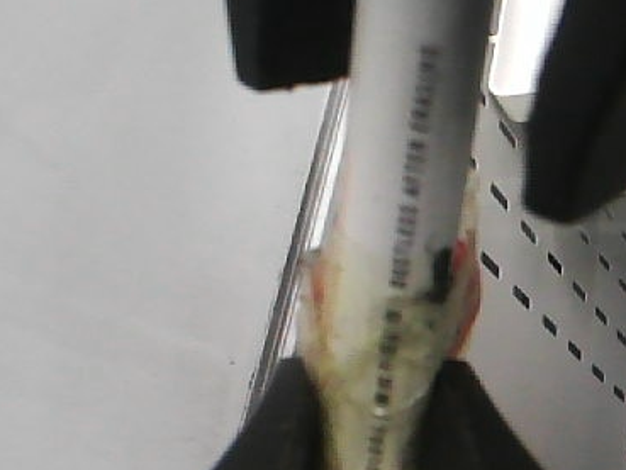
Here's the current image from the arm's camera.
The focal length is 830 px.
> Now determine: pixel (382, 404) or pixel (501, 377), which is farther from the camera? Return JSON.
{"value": "pixel (501, 377)"}
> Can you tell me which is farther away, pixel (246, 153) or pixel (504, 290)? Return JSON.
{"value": "pixel (504, 290)"}
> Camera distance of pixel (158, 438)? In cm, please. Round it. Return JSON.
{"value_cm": 23}
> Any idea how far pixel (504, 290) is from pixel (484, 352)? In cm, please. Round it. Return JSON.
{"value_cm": 4}
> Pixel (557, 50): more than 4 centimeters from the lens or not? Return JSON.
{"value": true}
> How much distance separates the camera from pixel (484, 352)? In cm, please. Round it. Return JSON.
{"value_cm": 41}
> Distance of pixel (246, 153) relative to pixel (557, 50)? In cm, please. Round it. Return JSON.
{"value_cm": 20}
